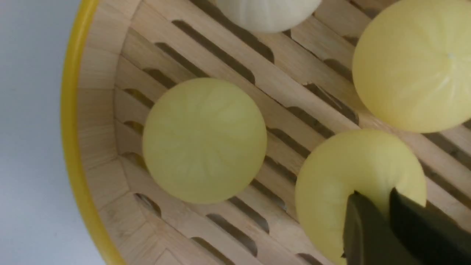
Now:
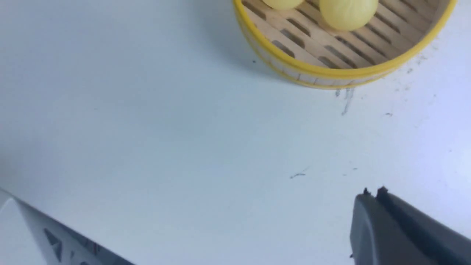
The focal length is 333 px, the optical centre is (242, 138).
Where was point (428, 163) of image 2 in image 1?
out of view
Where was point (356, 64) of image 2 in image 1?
out of view
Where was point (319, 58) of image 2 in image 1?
out of view
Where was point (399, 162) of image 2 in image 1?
out of view
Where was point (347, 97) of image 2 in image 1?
out of view
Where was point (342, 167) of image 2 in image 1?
out of view
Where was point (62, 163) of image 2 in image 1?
out of view
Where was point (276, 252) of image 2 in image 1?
out of view
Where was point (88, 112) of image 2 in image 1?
out of view
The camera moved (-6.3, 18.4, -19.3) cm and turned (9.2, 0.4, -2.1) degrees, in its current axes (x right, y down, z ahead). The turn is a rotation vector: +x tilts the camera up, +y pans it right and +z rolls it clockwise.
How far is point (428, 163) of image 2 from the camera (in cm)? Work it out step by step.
Match in image 1: out of view, so can't triangulate
Depth by eye ≈ 36.0 cm
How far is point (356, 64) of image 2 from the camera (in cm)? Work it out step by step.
Match in image 1: out of view, so can't triangulate
Depth by eye ≈ 34.9 cm
